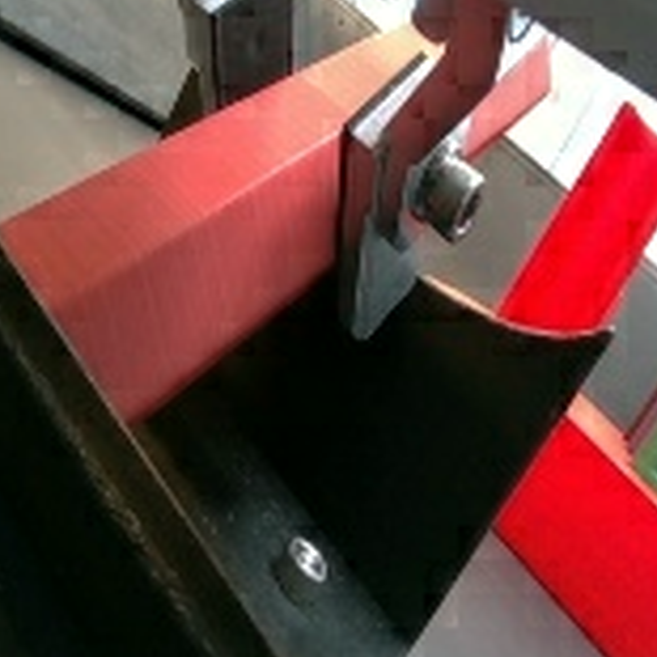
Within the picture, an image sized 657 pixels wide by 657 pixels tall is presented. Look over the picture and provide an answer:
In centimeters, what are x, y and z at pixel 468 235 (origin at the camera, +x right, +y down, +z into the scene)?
(12.1, -6.1, 59.2)

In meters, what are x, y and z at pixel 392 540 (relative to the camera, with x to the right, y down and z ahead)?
(0.014, 0.037, 0.153)

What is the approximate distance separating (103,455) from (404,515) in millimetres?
97

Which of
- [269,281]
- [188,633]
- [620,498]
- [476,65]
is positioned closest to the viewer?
[188,633]

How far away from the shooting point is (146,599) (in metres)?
0.067

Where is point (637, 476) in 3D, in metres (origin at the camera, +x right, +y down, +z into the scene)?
(0.136, 0.050, 0.301)

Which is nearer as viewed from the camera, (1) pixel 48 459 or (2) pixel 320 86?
(1) pixel 48 459

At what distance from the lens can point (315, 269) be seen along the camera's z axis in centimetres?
13.2

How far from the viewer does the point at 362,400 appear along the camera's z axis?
0.517 ft

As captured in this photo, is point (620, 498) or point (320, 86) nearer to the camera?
point (320, 86)

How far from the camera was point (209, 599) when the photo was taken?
6.3 centimetres

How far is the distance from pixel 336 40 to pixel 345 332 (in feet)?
1.803

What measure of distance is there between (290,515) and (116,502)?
94 millimetres

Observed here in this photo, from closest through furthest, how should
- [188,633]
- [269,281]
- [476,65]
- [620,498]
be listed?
1. [188,633]
2. [476,65]
3. [269,281]
4. [620,498]

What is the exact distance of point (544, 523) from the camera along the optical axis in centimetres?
29.0

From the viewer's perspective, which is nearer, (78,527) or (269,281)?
(78,527)

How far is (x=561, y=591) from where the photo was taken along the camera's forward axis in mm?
286

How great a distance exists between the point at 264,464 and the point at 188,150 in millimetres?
71

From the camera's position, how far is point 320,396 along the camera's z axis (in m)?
0.162

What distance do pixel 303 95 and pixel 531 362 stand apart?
6.4 cm

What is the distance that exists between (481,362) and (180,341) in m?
0.070

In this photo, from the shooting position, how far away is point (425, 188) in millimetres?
120

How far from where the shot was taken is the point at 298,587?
5.15 inches
